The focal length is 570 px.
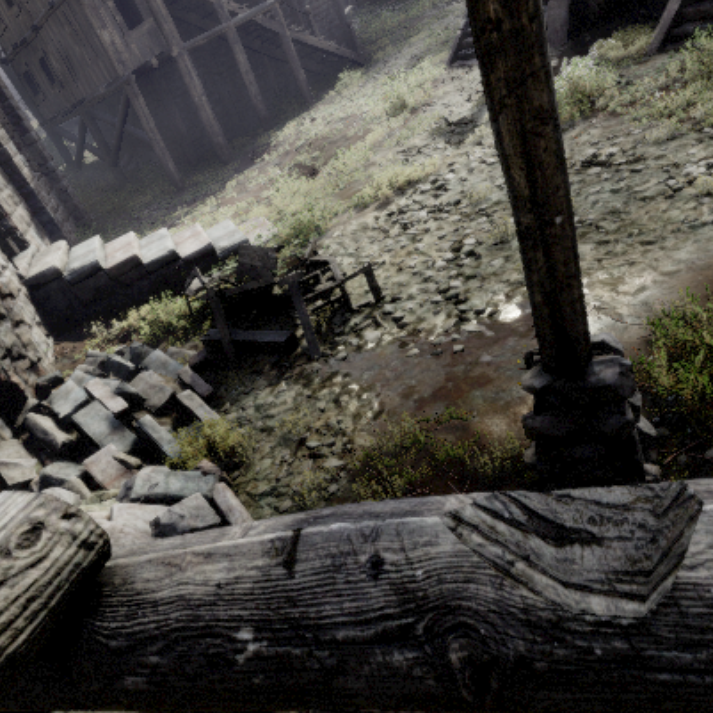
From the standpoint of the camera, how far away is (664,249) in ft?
22.3

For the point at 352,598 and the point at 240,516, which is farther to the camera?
the point at 240,516

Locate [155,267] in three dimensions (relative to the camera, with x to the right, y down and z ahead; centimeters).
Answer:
(-421, -182, 1167)

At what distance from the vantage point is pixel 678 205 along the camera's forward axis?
7455mm

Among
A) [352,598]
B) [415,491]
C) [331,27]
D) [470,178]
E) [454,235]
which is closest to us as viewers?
[352,598]

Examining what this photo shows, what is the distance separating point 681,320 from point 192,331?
285 inches

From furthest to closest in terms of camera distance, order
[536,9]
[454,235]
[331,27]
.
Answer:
[331,27] > [454,235] > [536,9]

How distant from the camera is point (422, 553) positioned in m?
1.28

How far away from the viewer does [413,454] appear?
545 centimetres

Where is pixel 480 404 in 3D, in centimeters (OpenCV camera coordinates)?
(118, 50, 572)

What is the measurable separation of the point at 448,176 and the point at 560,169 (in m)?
8.44

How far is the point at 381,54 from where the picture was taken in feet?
86.6

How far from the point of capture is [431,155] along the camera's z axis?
12.7 m

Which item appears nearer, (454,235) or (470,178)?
(454,235)

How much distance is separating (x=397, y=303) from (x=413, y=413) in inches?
95.8

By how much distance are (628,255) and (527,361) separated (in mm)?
3590

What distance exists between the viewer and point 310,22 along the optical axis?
79.9ft

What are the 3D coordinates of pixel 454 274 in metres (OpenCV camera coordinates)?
(1.26, -1.05, 8.06)

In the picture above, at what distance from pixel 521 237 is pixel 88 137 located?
1415 inches

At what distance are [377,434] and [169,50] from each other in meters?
19.5

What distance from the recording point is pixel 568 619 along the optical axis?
1.13m

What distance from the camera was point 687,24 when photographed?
40.0 feet

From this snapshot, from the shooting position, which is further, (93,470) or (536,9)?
(93,470)
